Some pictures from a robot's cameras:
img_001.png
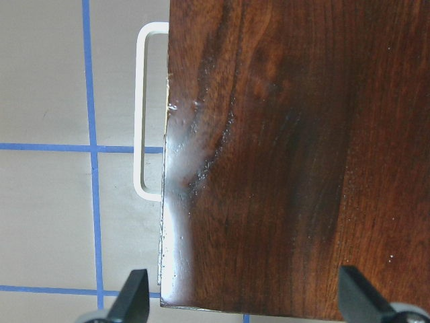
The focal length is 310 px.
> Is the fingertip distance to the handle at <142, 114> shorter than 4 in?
No
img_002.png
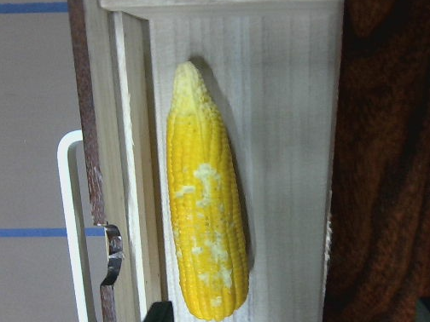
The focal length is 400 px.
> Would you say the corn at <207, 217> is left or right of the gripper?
left
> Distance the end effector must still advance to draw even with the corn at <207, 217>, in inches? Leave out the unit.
3.6
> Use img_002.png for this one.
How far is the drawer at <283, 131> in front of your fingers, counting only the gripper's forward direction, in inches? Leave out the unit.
5.4
